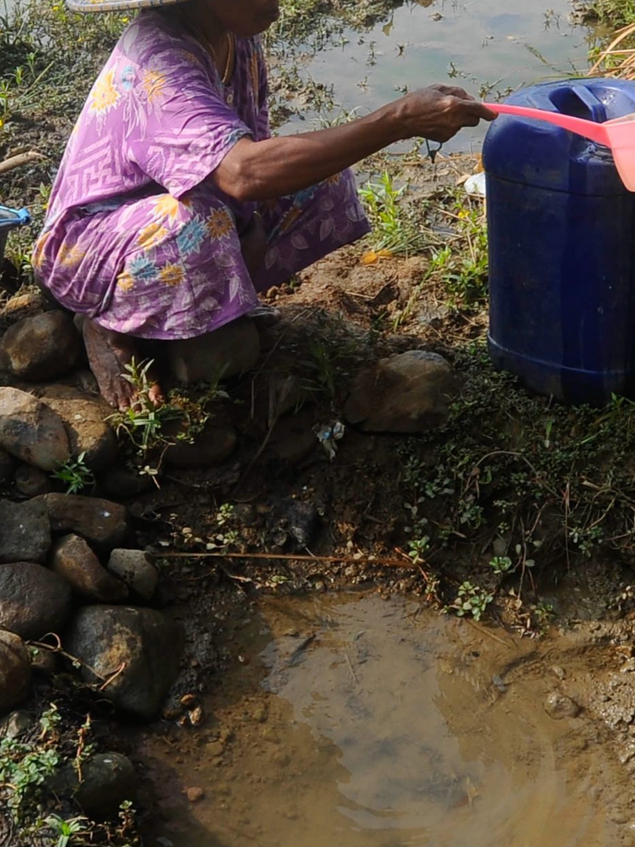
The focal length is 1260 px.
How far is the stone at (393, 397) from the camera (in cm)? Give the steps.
Edge pixels: (348, 394), (455, 394)
True span ~ 28.7 cm
Span in pixels = 455 - 348 = 107 px
Depth = focal length * true span / span in pixels = 1260 * 28.7 / 107 = 338.0 cm
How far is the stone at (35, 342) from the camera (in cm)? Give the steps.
Edge pixels: (0, 347), (81, 347)
True span ~ 21.5 cm
Span in pixels = 81 - 0 = 81 px
Depth = focal length * true span / span in pixels = 1260 * 21.5 / 81 = 334.4 cm
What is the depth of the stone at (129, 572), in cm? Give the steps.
Edge pixels: (111, 551), (154, 597)
True span ~ 15.0 cm
Span in pixels = sqrt((154 - 111)**2 + (597 - 551)**2) = 63 px
Depth = focal length * true span / span in pixels = 1260 * 15.0 / 63 = 300.0 cm
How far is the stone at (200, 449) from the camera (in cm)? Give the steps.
Edge pixels: (166, 463), (233, 427)
True span ~ 20.0 cm
Span in pixels = sqrt((233 - 166)**2 + (463 - 427)**2) = 76 px
Depth = focal length * true span / span in pixels = 1260 * 20.0 / 76 = 331.6 cm
